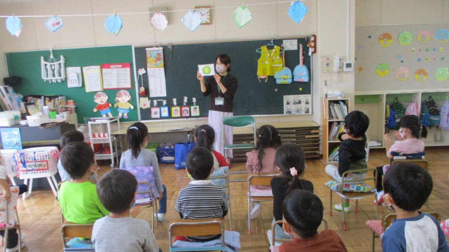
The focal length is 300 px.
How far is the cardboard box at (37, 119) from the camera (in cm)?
403.1
